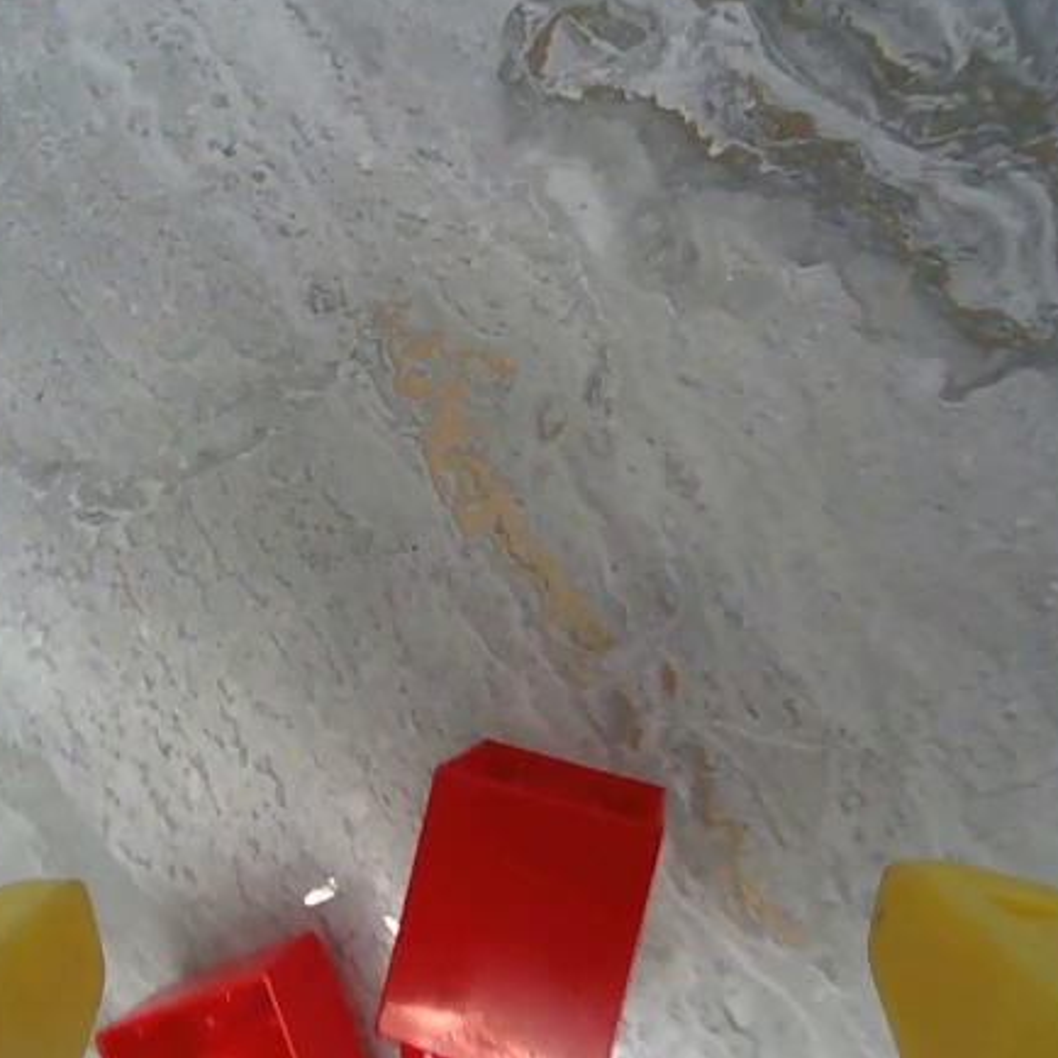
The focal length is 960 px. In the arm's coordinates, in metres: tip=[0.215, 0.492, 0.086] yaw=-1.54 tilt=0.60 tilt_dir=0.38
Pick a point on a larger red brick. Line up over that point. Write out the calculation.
Larger red brick: pixel (520, 927)
Where the gripper would land: (543, 850)
Gap right in the image ≈ -0.003 m
Gap up in the image ≈ -0.010 m
Image right, in the arm's axes = (cos(yaw), sin(yaw)) = (cos(-1.54), sin(-1.54)) = (0.031, -1.000)
Image up, in the arm's axes = (-sin(yaw), cos(yaw)) = (1.000, 0.031)
Move = gap right × image right + gap up × image up = -0.003 × (0.031, -1.000) + (-0.010) × (1.000, 0.031) = (-0.010, 0.003) m
Target = tip + move = (0.215, 0.492) + (-0.010, 0.003) = (0.205, 0.495) m
Distance to move = √((-0.010)² + 0.003²) = 0.010 m
Lined up to begin with (within 0.02 m)? 0.010 < 0.02, so yes
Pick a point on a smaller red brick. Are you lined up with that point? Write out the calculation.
Smaller red brick: pixel (232, 1054)
Where the gripper would land: (543, 850)
Gap right in the image ≈ -0.050 m
Gap up in the image ≈ -0.033 m
Image right, in the arm's axes = (cos(yaw), sin(yaw)) = (cos(-1.54), sin(-1.54)) = (0.031, -1.000)
Image up, in the arm's axes = (-sin(yaw), cos(yaw)) = (1.000, 0.031)
Move = gap right × image right + gap up × image up = -0.050 × (0.031, -1.000) + (-0.033) × (1.000, 0.031) = (-0.035, 0.049) m
Target = tip + move = (0.215, 0.492) + (-0.035, 0.049) = (0.180, 0.541) m
Distance to move = √((-0.035)² + 0.049²) = 0.060 m
Lined up (within 0.02 m)? 0.060 ≥ 0.02, so no
